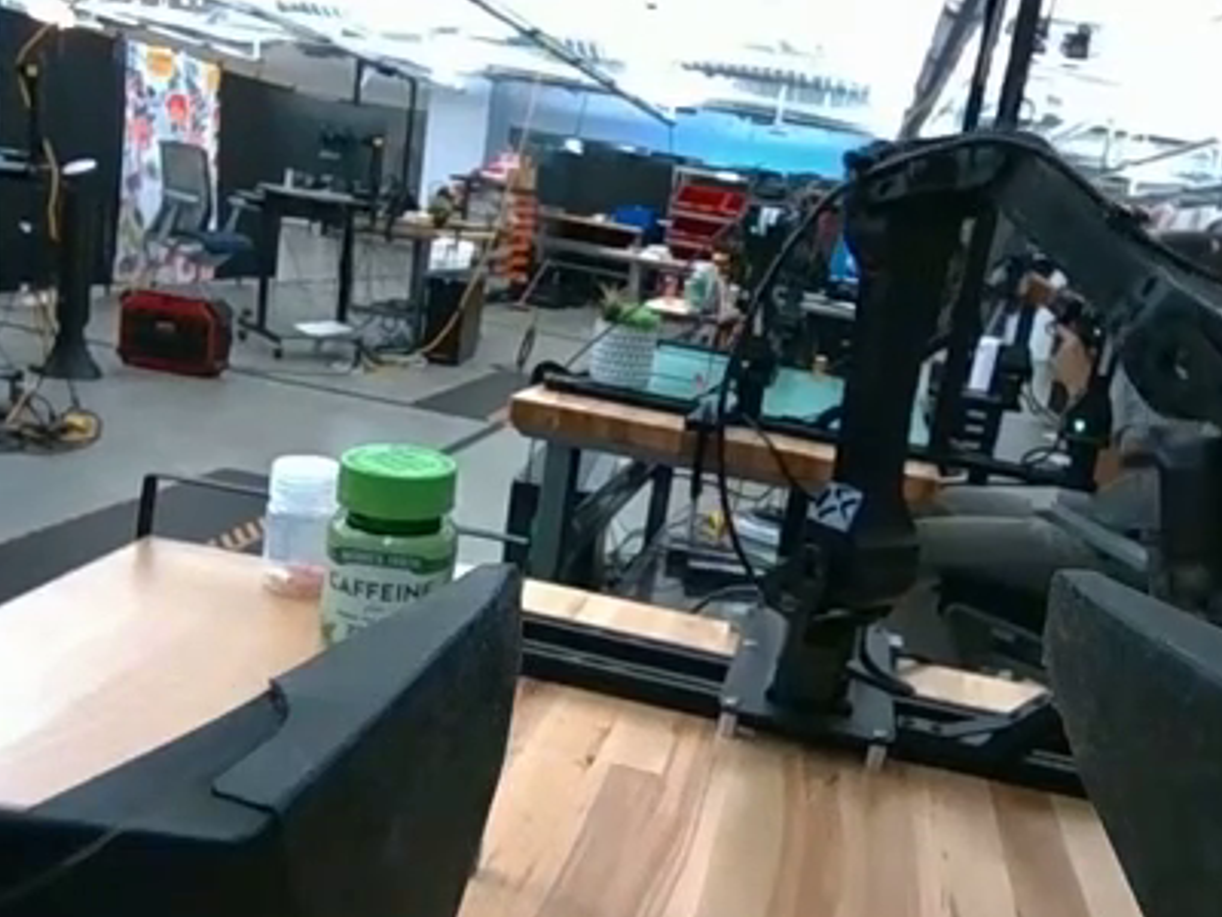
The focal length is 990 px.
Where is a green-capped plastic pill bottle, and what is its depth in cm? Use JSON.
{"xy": [392, 539], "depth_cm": 37.7}
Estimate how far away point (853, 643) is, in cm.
73.8
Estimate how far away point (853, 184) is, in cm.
64.7
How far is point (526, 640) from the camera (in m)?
0.790
